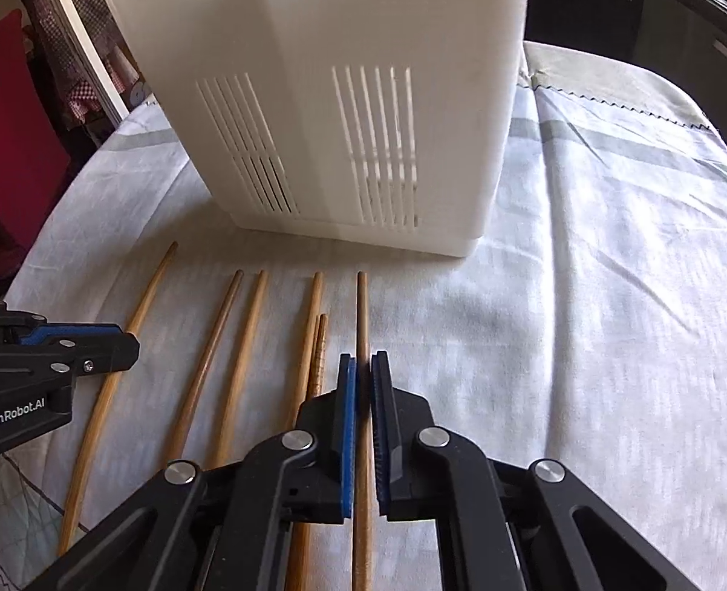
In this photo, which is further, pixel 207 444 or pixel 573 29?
pixel 573 29

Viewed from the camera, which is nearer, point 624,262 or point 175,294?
point 624,262

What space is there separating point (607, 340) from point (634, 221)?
8.2 centimetres

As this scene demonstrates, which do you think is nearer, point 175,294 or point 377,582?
point 377,582

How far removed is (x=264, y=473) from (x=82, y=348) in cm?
11.0

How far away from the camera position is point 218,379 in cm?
15.7

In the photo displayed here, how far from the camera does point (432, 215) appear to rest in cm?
14.8

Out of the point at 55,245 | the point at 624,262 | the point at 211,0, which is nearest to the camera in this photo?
the point at 211,0

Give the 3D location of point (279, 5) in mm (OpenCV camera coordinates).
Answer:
(-23, -80, 78)

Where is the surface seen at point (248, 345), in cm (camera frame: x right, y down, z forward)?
(-5.1, 2.3, 16.1)

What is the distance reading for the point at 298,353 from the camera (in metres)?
0.159

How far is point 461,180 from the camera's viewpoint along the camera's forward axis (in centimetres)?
12.6

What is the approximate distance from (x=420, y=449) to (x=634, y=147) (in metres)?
0.260

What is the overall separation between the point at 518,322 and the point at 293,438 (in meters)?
0.114

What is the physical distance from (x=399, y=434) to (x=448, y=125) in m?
0.090

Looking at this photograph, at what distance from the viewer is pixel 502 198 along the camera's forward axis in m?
0.187

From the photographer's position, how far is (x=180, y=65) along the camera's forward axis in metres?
0.102

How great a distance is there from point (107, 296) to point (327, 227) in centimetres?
14.5

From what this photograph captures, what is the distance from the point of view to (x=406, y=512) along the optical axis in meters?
0.065

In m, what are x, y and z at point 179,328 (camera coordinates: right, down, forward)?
(-0.093, 0.018, 0.172)

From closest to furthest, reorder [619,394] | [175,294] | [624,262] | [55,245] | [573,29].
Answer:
[619,394] < [624,262] < [175,294] < [55,245] < [573,29]

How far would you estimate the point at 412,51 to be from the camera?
85 millimetres

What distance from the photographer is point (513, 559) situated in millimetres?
43
